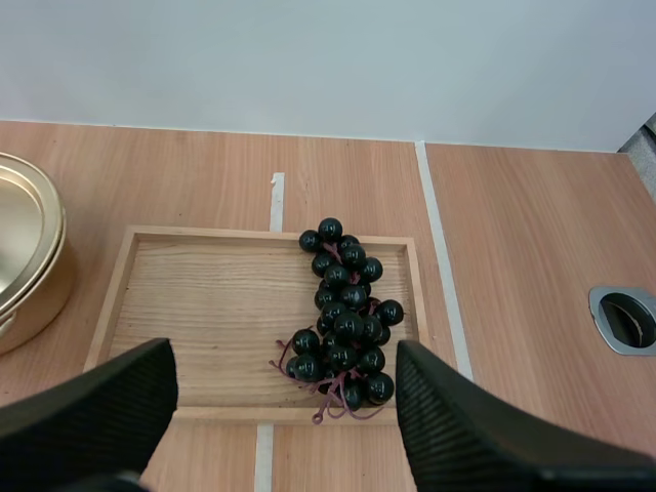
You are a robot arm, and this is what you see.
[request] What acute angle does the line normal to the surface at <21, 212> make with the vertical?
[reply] 9 degrees
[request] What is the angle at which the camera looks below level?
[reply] 58 degrees
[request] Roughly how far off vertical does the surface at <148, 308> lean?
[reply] 90 degrees
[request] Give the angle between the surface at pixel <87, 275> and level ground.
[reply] 0 degrees
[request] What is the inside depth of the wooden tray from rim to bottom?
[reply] 1.6 cm
